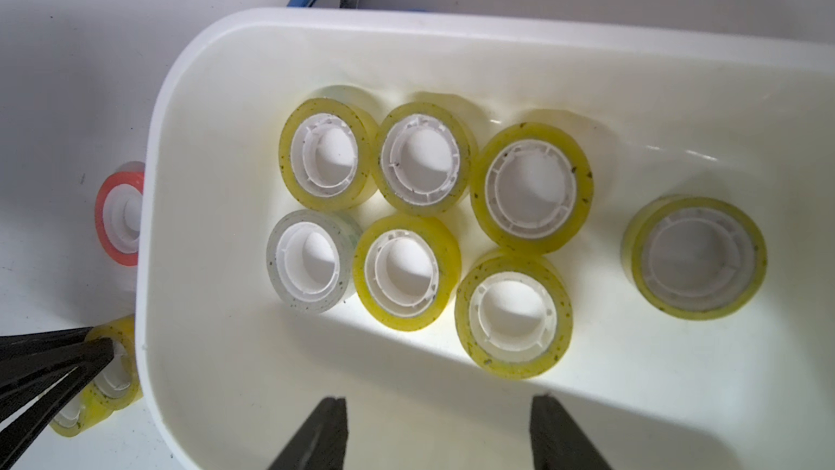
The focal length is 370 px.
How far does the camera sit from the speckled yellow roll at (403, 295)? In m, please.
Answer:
approximately 0.176 m
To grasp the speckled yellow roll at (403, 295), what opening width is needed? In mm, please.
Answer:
approximately 49 mm
